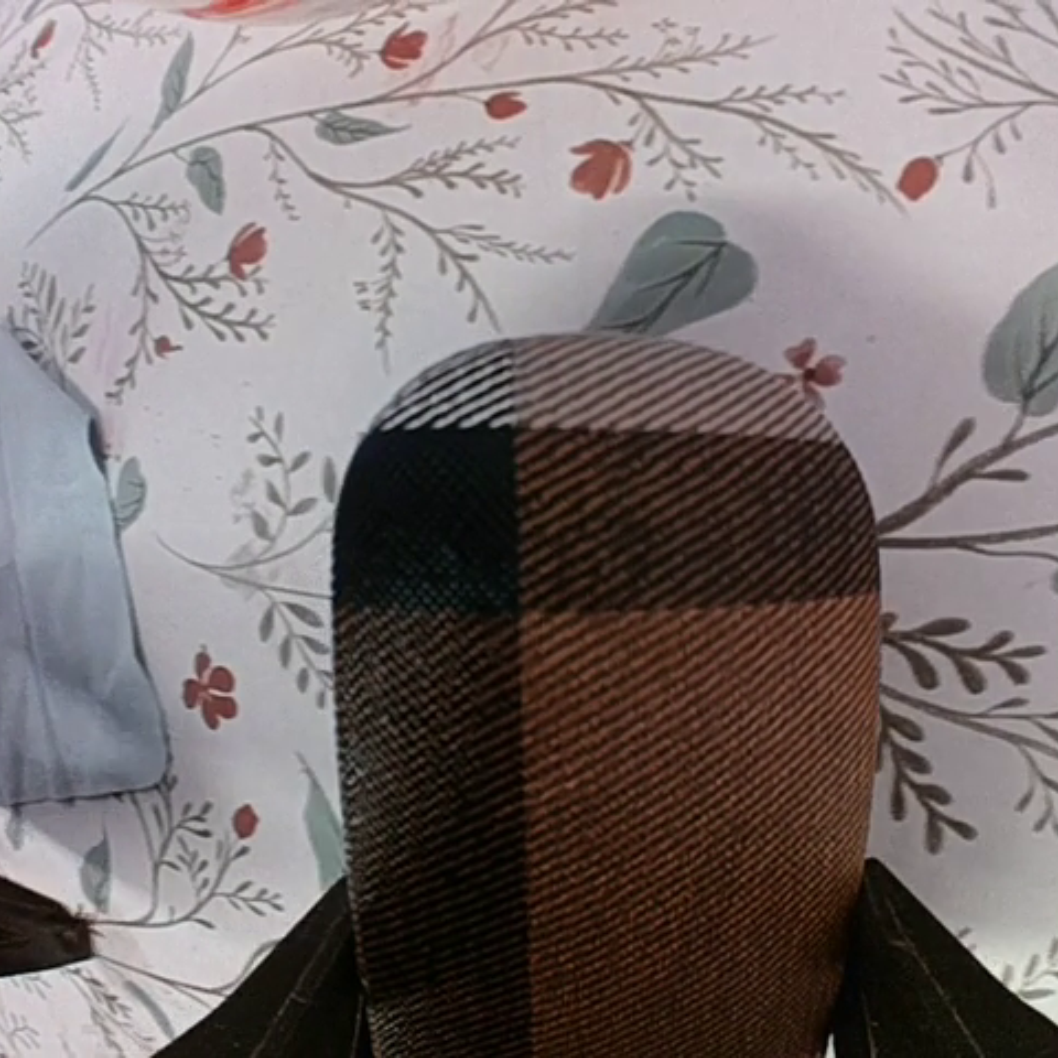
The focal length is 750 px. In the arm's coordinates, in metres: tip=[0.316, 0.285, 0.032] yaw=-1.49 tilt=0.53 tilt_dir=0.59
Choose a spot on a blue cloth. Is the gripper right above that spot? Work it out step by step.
Blue cloth: at (47, 699)
Going straight down, the gripper lands at: (610, 909)
Gap right in the image ≈ -0.164 m
Gap up in the image ≈ 0.010 m
Image right, in the arm's axes = (cos(yaw), sin(yaw)) = (cos(-1.49), sin(-1.49)) = (0.081, -0.997)
Image up, in the arm's axes = (-sin(yaw), cos(yaw)) = (0.997, 0.081)
Move = gap right × image right + gap up × image up = -0.164 × (0.081, -0.997) + 0.010 × (0.997, 0.081) = (-0.003, 0.164) m
Target = tip + move = (0.316, 0.285) + (-0.003, 0.164) = (0.313, 0.449) m
Distance to move = √((-0.003)² + 0.164²) = 0.164 m
Lined up (within 0.02 m)? 0.164 ≥ 0.02, so no
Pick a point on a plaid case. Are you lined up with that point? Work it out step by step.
Plaid case: at (605, 589)
Going straight down, the gripper lands at: (610, 909)
Gap right in the image ≈ 0.008 m
Gap up in the image ≈ 0.047 m
Image right, in the arm's axes = (cos(yaw), sin(yaw)) = (cos(-1.49), sin(-1.49)) = (0.081, -0.997)
Image up, in the arm's axes = (-sin(yaw), cos(yaw)) = (0.997, 0.081)
Move = gap right × image right + gap up × image up = 0.008 × (0.081, -0.997) + 0.047 × (0.997, 0.081) = (0.048, -0.004) m
Target = tip + move = (0.316, 0.285) + (0.048, -0.004) = (0.364, 0.281) m
Distance to move = √(0.048² + (-0.004)²) = 0.048 m
Lined up (within 0.02 m)? 0.048 ≥ 0.02, so no
